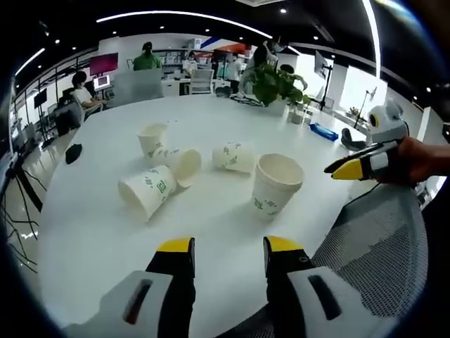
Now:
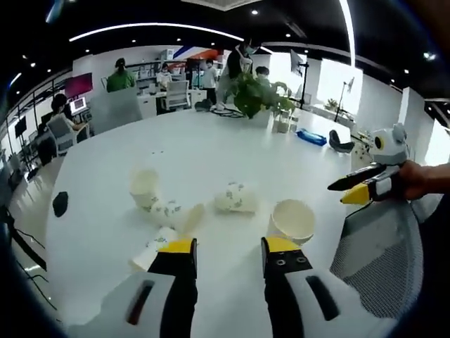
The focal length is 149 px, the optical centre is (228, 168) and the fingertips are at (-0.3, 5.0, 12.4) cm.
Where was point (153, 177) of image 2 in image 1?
[162, 128]
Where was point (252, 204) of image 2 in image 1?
[248, 164]
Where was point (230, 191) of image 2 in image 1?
[227, 147]
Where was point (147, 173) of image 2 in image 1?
[157, 125]
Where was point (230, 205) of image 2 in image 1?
[226, 162]
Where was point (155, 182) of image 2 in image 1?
[163, 131]
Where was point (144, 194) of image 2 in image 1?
[150, 137]
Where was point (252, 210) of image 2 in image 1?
[248, 172]
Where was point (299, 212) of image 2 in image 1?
[289, 167]
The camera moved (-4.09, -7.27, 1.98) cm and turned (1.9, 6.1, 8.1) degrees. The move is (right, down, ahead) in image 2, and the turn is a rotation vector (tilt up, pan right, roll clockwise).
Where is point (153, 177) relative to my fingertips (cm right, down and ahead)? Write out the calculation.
Same point in image 1: (162, 128)
Lens distortion: too large to triangulate
Depth ≈ 26.0 cm
Right of the camera ≈ -14.5 cm
Down from the camera ≈ 1.8 cm
Offset = (right, down, depth) - fingertips = (-14.5, 1.8, 26.0) - (-0.3, 5.0, 12.4) = (-14.2, -3.2, 13.6) cm
Would closing now pinch that exact spot? no
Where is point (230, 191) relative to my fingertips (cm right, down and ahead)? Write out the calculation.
Same point in image 1: (227, 147)
Lens distortion: small
Without the rotation = (227, 147) rotated by (-1.9, -6.1, -8.1) degrees = (209, 153)
Shift in y = 153 - 191 = -38 px
Pixels from centre = 153 - 168 = -15 px
Depth = (focal length × move down - pixels from centre × move ahead) / shift = (149 × (-7.27) - (-15) × 1.98) / (-38) = (-1083.23 - (-29.7)) / (-38) = -1053.53 / (-38) = 27.7 cm
Right of the camera = (x - centre x) × depth / focal length = (230 - 228) × 27.7 / 149 = 0.4 cm
Down from the camera = (y - centre y) × depth / focal length = (191 - 168) × 27.7 / 149 = 4.3 cm
Offset = (right, down, depth) - fingertips = (0.4, 4.3, 27.7) - (-0.3, 5.0, 12.4) = (0.7, -0.7, 15.3) cm
Would closing now pinch that exact spot? no
